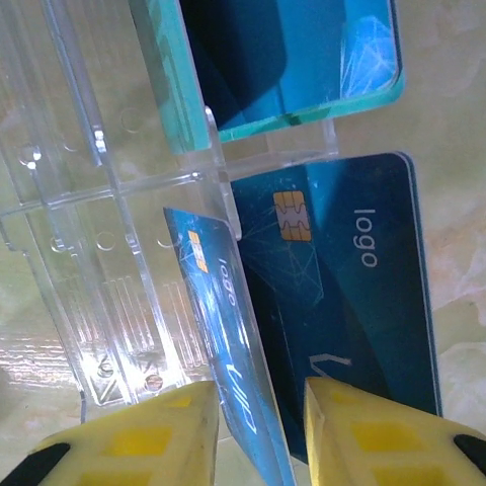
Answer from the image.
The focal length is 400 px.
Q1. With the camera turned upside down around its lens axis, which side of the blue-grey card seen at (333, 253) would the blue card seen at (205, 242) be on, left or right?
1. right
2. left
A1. 1.

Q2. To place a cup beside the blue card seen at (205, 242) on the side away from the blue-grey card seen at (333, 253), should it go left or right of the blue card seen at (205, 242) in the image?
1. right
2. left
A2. 2.

